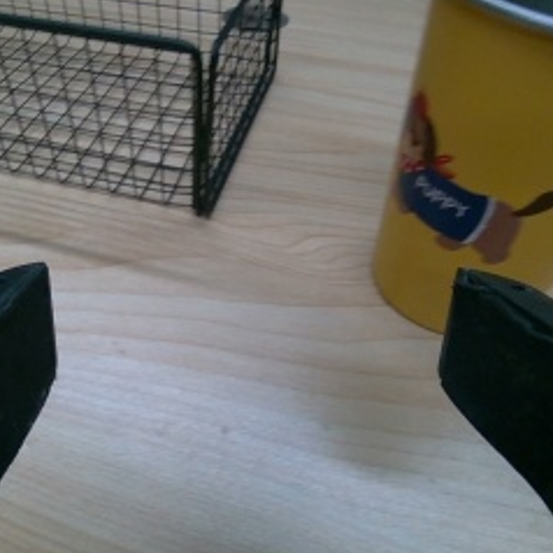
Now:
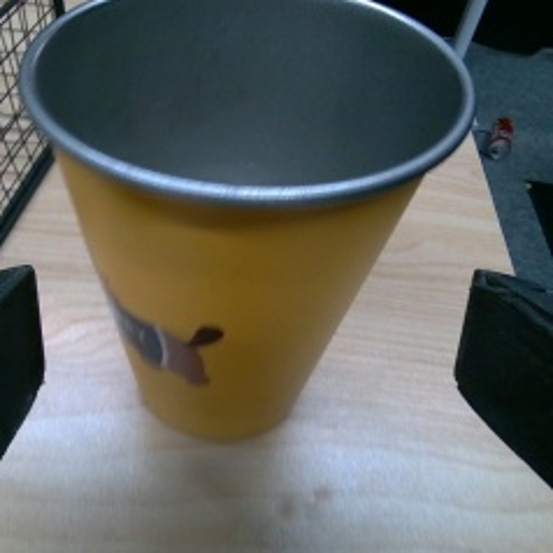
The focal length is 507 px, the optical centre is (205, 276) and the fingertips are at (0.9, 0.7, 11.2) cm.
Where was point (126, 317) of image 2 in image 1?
[454, 193]
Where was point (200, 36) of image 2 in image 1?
out of view
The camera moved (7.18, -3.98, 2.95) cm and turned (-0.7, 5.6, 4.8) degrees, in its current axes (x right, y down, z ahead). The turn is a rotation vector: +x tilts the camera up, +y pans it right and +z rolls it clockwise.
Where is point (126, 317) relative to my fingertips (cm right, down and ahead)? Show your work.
In image 1: (454, 193)
Lens distortion: small
Corrected for the turn = (454, 193) rotated by (0.7, -5.6, -4.8) degrees = (388, 172)
Shift in x = 388 - 126 = 262 px
Pixels from centre = 388 - 205 = 183 px
Depth = (focal length * move right - pixels from centre * move ahead) / shift = (507 * 7.18 - 183 * 2.95) / 262 = (3640.26 - 539.85) / 262 = 3100.41 / 262 = 11.8 cm
Right of the camera = (x - centre x) * depth / focal length = (126 - 205) * 11.8 / 507 = -1.8 cm
Down from the camera = (y - centre y) * depth / focal length = (317 - 276) * 11.8 / 507 = 1.0 cm
Offset = (right, down, depth) - fingertips = (-1.8, 1.0, 11.8) - (0.9, 0.7, 11.2) = (-2.7, 0.3, 0.6) cm
Between the fingers? maybe
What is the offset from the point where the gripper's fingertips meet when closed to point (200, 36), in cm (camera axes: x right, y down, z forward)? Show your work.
In image 1: out of view, so can't triangulate
Depth by eye ~ 12.9 cm
Right of the camera = (x - centre x) * depth / focal length = (200 - 205) * 12.9 / 507 = -0.1 cm
Down from the camera = (y - centre y) * depth / focal length = (36 - 276) * 12.9 / 507 = -6.1 cm
Offset = (right, down, depth) - fingertips = (-0.1, -6.1, 12.9) - (0.9, 0.7, 11.2) = (-1.0, -6.8, 1.7) cm
Between the fingers? no
